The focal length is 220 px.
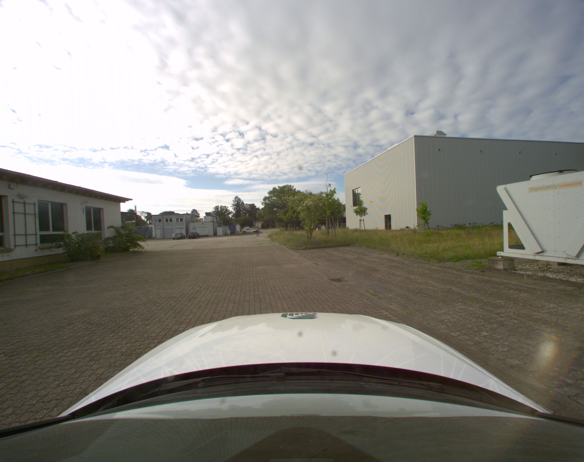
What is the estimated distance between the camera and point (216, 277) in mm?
7513

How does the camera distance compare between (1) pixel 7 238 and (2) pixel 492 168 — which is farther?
(2) pixel 492 168

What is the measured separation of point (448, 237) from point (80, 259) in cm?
2194

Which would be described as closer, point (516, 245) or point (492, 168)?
point (516, 245)

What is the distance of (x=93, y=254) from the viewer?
11.9m

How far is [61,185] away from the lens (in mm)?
11066

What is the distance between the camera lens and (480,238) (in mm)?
11824

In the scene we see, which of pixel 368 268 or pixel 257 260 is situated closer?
pixel 368 268

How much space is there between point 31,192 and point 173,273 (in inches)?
335

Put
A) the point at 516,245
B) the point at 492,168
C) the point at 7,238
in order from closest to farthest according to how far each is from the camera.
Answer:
the point at 516,245 → the point at 7,238 → the point at 492,168

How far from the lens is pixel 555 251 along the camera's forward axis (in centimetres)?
522

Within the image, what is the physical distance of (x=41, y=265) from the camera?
1047cm

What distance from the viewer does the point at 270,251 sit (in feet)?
48.4

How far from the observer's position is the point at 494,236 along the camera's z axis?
10.5 metres

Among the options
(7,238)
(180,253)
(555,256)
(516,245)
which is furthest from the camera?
(180,253)

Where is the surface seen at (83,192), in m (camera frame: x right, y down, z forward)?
(-12.59, -2.14, 12.92)

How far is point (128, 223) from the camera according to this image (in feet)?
55.5

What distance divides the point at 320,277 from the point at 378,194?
39513 mm

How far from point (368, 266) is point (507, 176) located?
44.2m

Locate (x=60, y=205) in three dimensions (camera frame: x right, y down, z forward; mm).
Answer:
(-12835, -1318, 11890)

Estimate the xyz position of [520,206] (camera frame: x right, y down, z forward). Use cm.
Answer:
(601, -61, 586)

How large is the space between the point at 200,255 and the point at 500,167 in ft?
154

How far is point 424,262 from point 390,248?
366 centimetres
